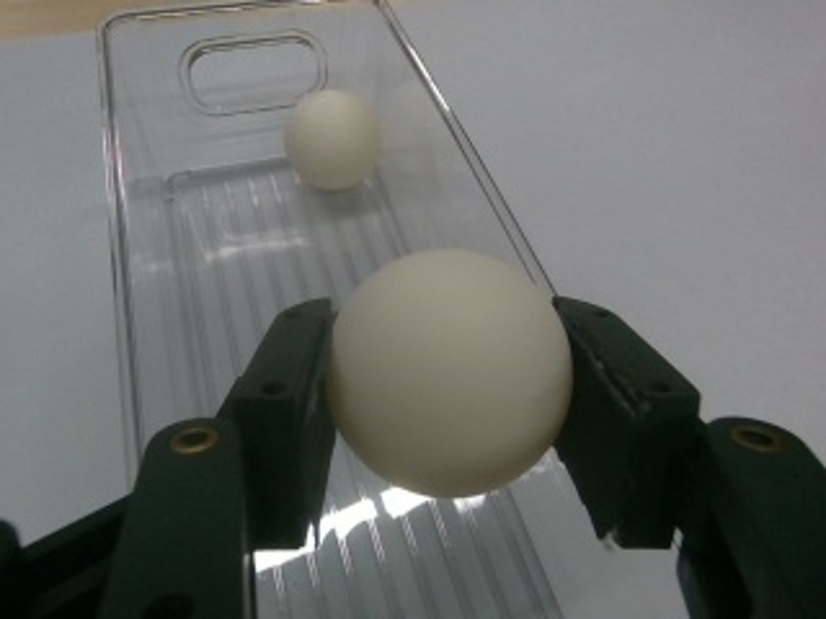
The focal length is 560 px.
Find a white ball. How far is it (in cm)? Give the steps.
Position in the image: (331, 132)
Opposite edges: (331, 91), (331, 189)
Apparent size = 189 − 91 = 98 px
Real size ≈ 3.8 cm
Depth = focal length × real size / apparent size = 560 × 3.8 / 98 = 21.7 cm
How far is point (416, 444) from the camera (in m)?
0.081
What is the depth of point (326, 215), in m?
0.237
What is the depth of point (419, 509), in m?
0.174
